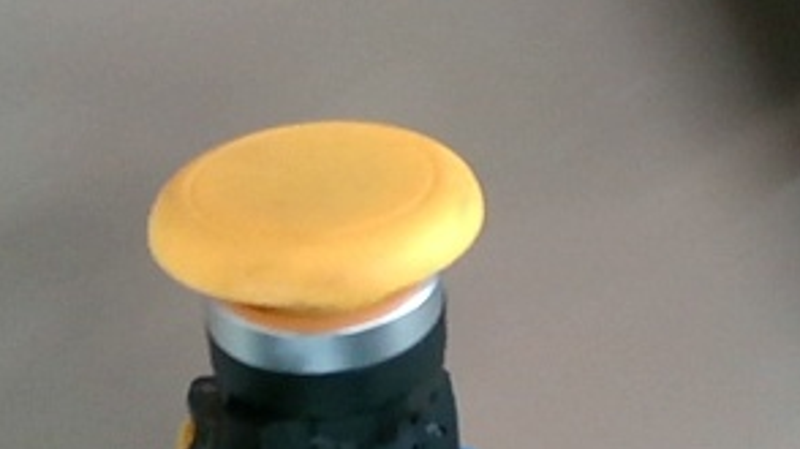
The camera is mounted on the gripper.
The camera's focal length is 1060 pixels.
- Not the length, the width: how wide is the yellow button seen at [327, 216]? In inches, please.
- 1.5 inches
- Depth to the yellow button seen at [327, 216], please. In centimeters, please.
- 12.3 centimeters
